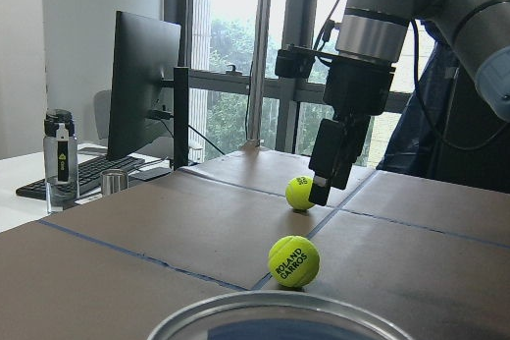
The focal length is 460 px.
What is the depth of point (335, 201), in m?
0.973
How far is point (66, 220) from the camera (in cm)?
76.4
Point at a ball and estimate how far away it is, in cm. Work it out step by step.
Position in the image: (292, 256)
Edge pixels: (268, 261), (319, 261)
Size in pixels = 319 - 268 = 51 px
Actual size ≈ 6.6 cm
Depth = focal length × actual size / size in pixels = 460 × 6.6 / 51 = 59.5 cm
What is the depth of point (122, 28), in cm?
92.3
